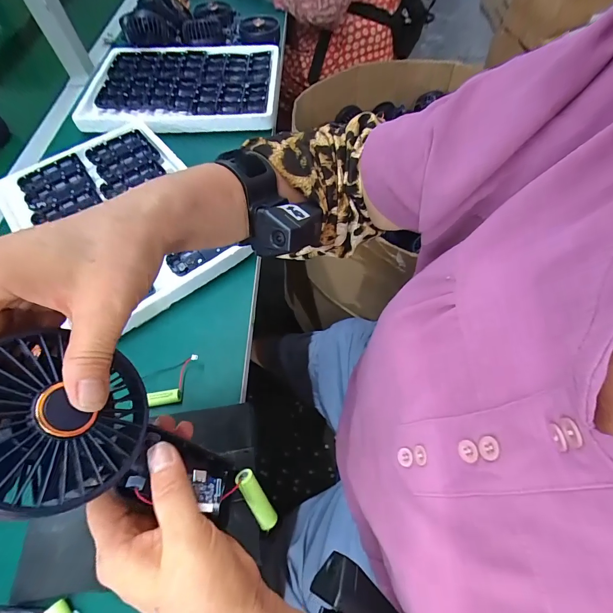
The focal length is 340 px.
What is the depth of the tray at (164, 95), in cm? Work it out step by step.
Endpoints: (84, 92), (278, 87)
Real span ≈ 36.0 cm
Apparent span = √((278 - 84)² + (92 - 87)²) = 194 px
Depth = focal length × real span / apparent span = 340 × 36.0 / 194 = 63.1 cm
